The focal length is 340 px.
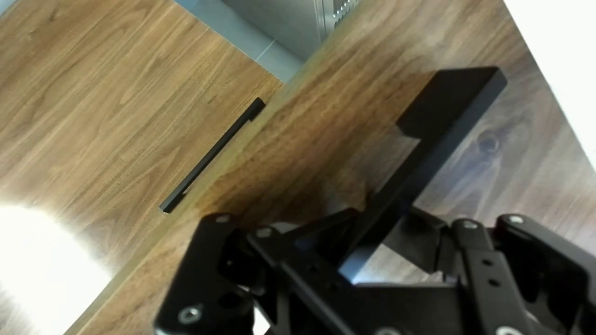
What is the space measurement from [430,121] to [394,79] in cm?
2.5

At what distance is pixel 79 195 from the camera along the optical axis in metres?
0.54

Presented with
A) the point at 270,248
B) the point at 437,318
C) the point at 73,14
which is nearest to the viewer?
the point at 437,318

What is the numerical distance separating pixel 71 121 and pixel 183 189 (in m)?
0.26

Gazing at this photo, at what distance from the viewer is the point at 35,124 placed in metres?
0.58

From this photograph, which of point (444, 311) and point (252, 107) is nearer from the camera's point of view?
point (444, 311)

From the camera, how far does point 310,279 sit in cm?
9.0

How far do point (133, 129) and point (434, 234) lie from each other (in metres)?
0.55

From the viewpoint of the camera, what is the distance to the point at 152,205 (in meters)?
0.52

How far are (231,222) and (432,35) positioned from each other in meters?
0.11

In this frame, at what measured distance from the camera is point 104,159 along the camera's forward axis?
551mm

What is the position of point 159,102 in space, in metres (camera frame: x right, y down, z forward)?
(-0.235, -0.110, 0.565)

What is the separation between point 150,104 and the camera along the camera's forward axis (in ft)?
1.85

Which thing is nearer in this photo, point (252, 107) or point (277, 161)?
point (277, 161)

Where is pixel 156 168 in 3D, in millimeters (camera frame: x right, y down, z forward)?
(-227, -1, 535)

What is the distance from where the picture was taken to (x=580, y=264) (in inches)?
3.90

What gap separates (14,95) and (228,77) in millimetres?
391

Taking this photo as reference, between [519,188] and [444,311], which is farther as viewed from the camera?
[519,188]

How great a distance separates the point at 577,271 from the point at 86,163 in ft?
2.05

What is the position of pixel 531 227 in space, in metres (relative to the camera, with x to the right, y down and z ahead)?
(0.079, 0.020, 0.117)

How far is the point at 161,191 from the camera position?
1.720ft

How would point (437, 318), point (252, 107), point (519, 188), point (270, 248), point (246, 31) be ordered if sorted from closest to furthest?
point (437, 318) → point (270, 248) → point (519, 188) → point (252, 107) → point (246, 31)

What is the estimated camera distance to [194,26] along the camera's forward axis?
0.60m
